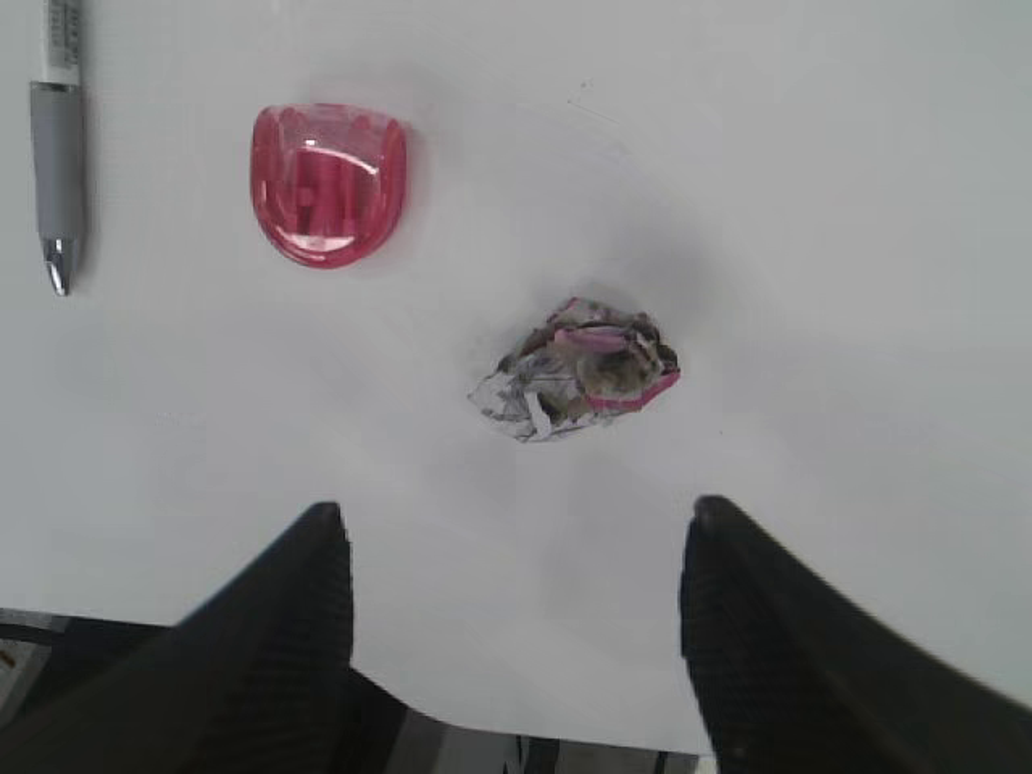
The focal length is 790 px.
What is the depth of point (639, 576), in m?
0.233
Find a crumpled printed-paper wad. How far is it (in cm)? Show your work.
Position in the image: (576, 368)
Edges: (504, 430), (651, 319)
Span in pixels = sqrt((651 - 504)^2 + (430 - 319)^2) = 184 px
Physical span ≈ 5.0 cm
Depth = focal length * physical span / span in pixels = 790 * 5.0 / 184 = 21.5 cm
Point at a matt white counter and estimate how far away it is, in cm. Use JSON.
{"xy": [839, 194], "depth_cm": 20.5}
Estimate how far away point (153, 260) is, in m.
0.224
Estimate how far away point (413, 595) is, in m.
0.241
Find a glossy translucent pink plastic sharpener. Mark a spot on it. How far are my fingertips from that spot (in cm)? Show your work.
Where the fingertips would meet: at (511, 521), depth ≈ 12.1 cm
Glossy translucent pink plastic sharpener: at (326, 181), depth ≈ 19.7 cm
Forward = object depth - fingertip depth = 19.7 - 12.1 = 7.6 cm
Right of the fingertips ≈ -4.7 cm
Down from the fingertips ≈ -6.9 cm
Straight-line distance = sqrt(forward^2 + right^2 + down^2) = sqrt(7.6^2 + (-4.7)^2 + (-6.9)^2) = 11.3 cm
